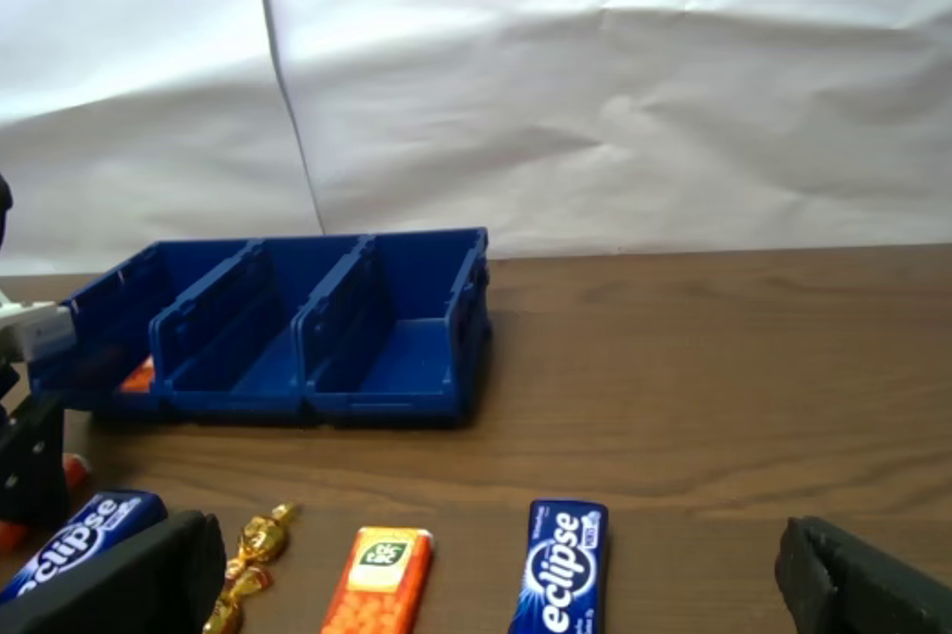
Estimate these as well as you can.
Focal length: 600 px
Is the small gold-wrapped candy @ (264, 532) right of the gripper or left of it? Left, I think.
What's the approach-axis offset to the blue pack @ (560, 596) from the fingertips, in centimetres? Close to 9.7 centimetres.
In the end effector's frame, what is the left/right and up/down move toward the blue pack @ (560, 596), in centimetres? To center the blue pack @ (560, 596) on the tool axis, the gripper moves 2.1 centimetres to the right and 14.3 centimetres down.
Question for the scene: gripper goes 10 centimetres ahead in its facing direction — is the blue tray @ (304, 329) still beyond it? Yes
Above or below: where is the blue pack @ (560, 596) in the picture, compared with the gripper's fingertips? The blue pack @ (560, 596) appears below the gripper's fingertips in the picture.
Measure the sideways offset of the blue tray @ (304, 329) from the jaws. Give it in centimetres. My estimate is 13.1 centimetres to the left.
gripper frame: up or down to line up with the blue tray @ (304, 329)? To aim directly at the blue tray @ (304, 329), the end effector must shift, in its own frame, down.
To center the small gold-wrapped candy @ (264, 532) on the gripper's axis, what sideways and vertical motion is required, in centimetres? The gripper should go 13.1 centimetres to the left and 16.7 centimetres down.
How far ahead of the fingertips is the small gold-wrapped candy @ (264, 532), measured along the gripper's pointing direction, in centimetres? 15.2 centimetres more.
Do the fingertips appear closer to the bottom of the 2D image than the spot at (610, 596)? No.
